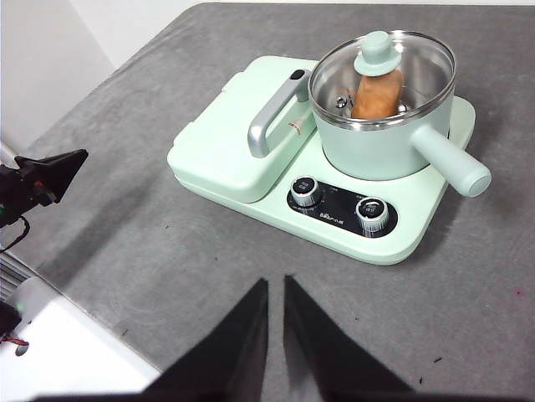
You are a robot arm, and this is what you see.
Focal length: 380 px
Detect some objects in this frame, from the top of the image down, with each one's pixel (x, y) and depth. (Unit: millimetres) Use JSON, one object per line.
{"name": "brown bread", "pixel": [378, 97], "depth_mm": 405}
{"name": "light green pot", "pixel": [400, 145], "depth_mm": 390}
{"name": "light green electric cooker", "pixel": [280, 146], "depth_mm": 477}

